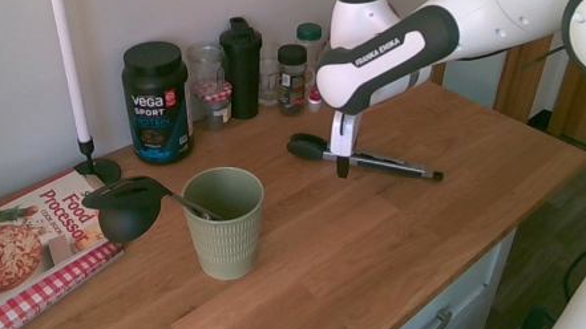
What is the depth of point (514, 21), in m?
0.53
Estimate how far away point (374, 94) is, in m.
0.72
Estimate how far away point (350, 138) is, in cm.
85.2
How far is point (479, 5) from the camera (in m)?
0.55
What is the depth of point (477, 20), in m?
0.56
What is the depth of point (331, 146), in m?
0.87
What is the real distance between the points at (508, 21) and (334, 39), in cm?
32.3
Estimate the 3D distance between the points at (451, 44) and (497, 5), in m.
0.06
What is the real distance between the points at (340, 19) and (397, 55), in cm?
19.4
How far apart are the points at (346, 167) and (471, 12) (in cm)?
45.3
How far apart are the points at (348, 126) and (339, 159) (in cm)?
11.7
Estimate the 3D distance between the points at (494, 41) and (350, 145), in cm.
34.1
